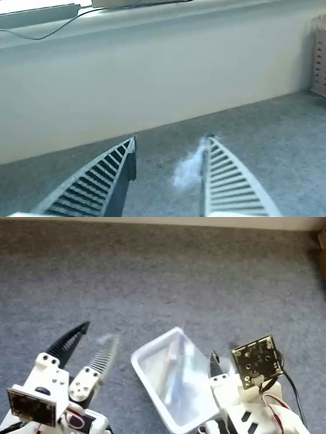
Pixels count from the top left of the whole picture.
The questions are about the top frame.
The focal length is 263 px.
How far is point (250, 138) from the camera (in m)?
0.493
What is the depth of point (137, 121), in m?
0.555
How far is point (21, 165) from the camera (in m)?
0.513
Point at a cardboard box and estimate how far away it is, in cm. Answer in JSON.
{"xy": [322, 57], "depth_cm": 56.7}
